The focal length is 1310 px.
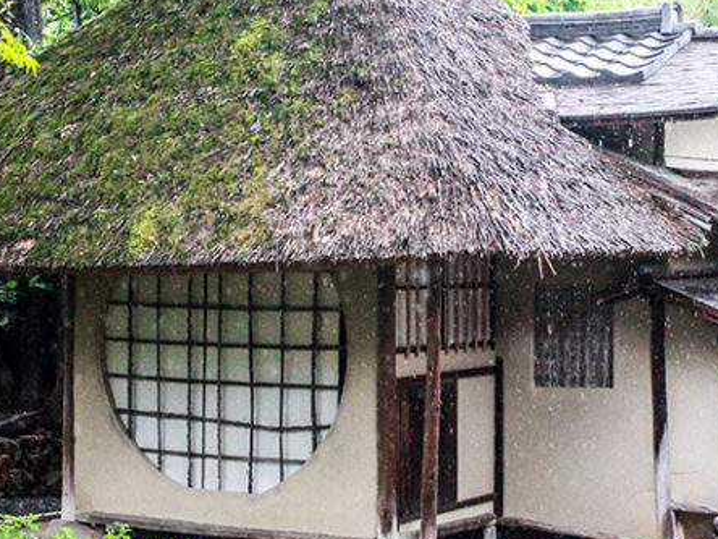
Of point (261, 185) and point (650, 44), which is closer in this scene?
point (261, 185)

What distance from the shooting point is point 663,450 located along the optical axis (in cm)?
991

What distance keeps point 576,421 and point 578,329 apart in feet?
2.36

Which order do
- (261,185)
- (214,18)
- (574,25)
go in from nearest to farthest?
(261,185) → (214,18) → (574,25)

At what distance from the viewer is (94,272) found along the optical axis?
936cm

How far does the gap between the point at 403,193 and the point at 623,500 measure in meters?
3.41

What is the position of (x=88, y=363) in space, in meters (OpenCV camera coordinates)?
(-2.15, 0.74, 10.39)

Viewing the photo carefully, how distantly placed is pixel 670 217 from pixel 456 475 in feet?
8.31

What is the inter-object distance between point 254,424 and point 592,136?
143 inches

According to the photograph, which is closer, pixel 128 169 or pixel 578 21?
pixel 128 169

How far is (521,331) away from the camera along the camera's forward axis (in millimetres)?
10577

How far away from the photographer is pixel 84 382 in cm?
1039

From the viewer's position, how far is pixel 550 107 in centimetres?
1041

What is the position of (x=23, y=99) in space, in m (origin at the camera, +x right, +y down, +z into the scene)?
(-2.79, -1.41, 10.81)

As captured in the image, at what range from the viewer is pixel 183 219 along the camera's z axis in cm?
880

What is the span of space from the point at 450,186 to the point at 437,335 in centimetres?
119

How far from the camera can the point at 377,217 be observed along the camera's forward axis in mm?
8210

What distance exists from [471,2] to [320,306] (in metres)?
3.64

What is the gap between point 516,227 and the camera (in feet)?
27.1

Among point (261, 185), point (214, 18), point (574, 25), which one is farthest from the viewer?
point (574, 25)

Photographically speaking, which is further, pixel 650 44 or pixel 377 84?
pixel 650 44

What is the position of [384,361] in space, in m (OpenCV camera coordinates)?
(0.17, 0.64, 9.14)

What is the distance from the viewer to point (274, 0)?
10305 millimetres
